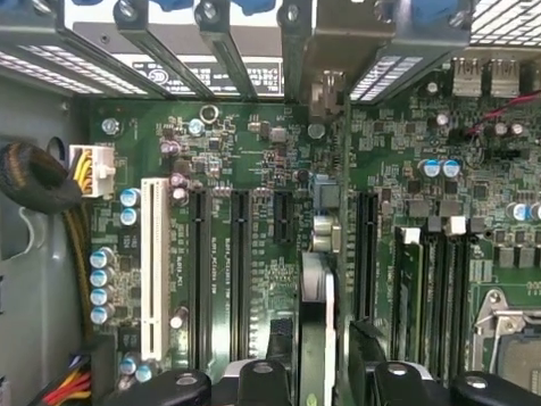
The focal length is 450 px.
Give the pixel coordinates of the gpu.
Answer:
(321, 303)

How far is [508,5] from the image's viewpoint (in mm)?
133

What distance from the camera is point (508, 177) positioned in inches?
8.50

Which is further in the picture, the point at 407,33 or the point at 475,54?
the point at 475,54

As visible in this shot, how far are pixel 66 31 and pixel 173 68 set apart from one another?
0.151 feet

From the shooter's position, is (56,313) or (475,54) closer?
(475,54)

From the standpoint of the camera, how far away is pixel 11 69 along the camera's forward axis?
157mm

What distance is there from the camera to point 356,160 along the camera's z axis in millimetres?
219

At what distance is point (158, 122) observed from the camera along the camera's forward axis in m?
0.222

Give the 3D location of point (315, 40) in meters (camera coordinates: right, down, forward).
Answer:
(0.011, -0.041, 0.111)

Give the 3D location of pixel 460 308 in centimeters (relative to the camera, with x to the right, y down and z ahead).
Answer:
(9.6, 5.3, 22.0)

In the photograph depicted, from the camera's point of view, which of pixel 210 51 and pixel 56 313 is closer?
pixel 210 51

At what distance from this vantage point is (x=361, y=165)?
21.9cm

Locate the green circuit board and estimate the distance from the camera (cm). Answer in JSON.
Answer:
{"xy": [222, 142], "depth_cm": 22.1}

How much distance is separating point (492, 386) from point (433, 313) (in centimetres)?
13.1

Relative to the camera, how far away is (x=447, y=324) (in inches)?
8.70

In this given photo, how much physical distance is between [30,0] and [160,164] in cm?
11.7

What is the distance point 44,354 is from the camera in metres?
0.202

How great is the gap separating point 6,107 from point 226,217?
0.335 ft
